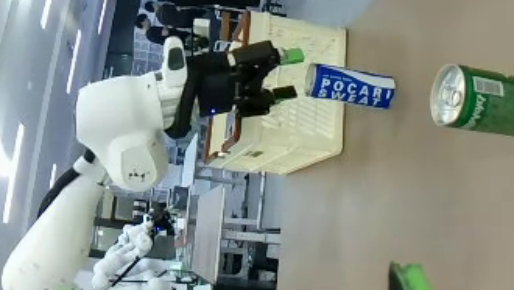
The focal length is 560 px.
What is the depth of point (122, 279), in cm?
309.2
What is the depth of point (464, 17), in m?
0.664
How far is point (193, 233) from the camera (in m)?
3.487
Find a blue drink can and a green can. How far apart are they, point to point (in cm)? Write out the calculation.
Blue drink can: at (327, 81), depth ≈ 82.4 cm
Green can: at (480, 100), depth ≈ 42.7 cm
Offset in the image plane ≈ 6.8 cm
Depth offset = 82.4 - 42.7 = 39.7 cm
Straight-line distance = √(offset in the image plane² + depth offset²) = √(6.8² + 39.7²) = 40.3 cm
